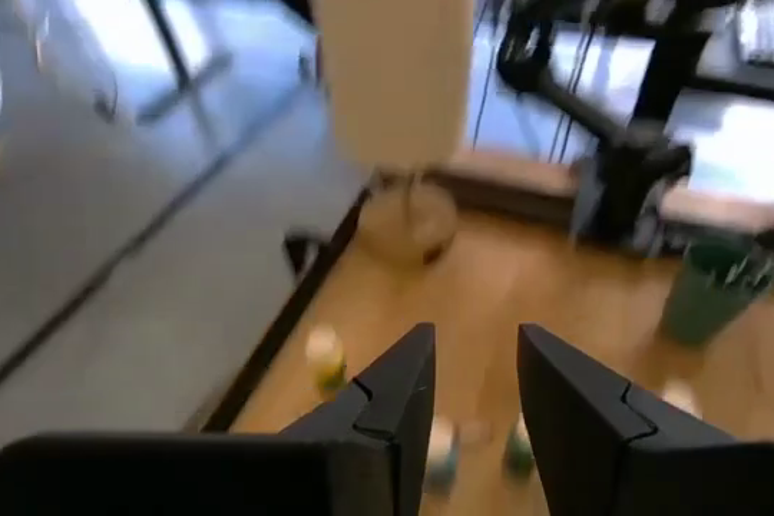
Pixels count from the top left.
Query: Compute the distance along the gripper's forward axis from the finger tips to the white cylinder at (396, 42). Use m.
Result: 0.352 m
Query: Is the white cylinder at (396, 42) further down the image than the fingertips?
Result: no
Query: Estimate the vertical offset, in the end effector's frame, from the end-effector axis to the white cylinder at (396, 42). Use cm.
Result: 9.9 cm up
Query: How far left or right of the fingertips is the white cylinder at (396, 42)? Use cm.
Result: 4.2 cm left
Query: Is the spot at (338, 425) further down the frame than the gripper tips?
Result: yes
